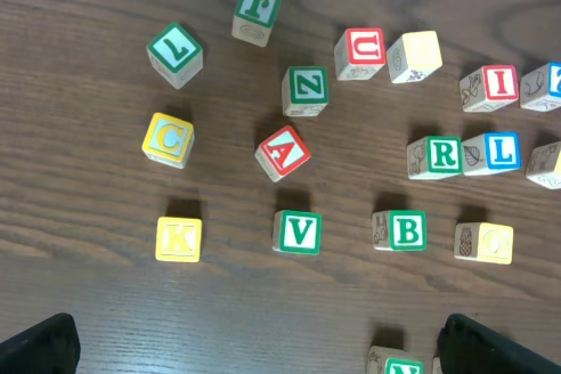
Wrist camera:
Question: In this wrist-cam shot, is the small wooden cube at (173, 49) on the left or the right side of the fingers? Return JSON.
Answer: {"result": "left"}

Question: Which way is the yellow block at (178, 229) from the gripper, left or right? Return JSON.
Answer: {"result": "left"}

Question: Give the two-axis move, ignoring depth, that centers the gripper on the yellow cube at (170, 132). Give it in mm. Return JSON. Count right and down as positive.
Answer: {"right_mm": -60, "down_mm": -3}

Question: From the camera, how far is the small wooden cube at (173, 49)? Give it in mm. Return JSON.
Answer: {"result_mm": 269}

Question: Is the yellow block at (178, 229) still farther away than 100mm along the line the tool tip is pointing? Return JSON.
Answer: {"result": true}

Question: The yellow cube at (170, 132) — how far ahead of the fingertips along the approach axis? Give it in mm. Return JSON.
Answer: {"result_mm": 189}

